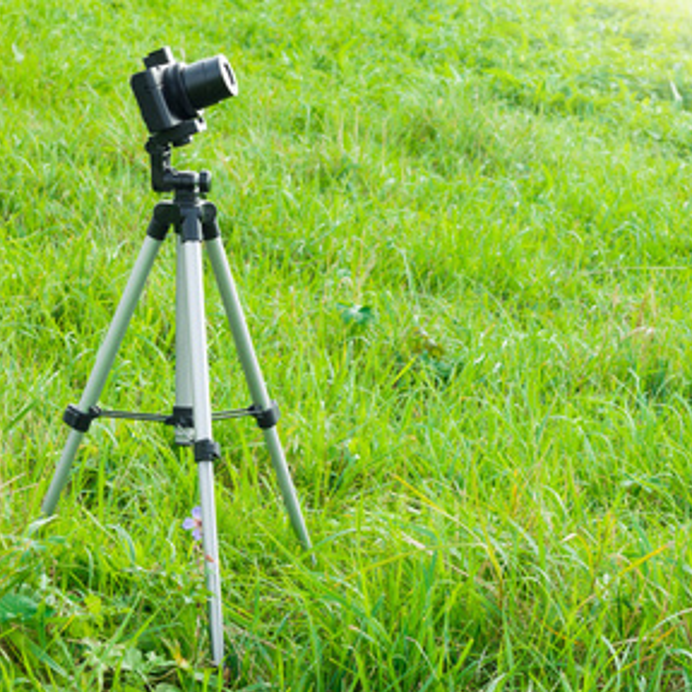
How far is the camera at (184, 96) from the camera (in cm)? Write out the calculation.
Edge pixels: (131, 89), (237, 89)
Physical size: about 27.2 cm
Apparent size = 237 - 131 = 106 px
Focal length: about 870 px
Distance from the camera = focal length * physical size / apparent size = 870 * 27.2 / 106 = 223.2 cm
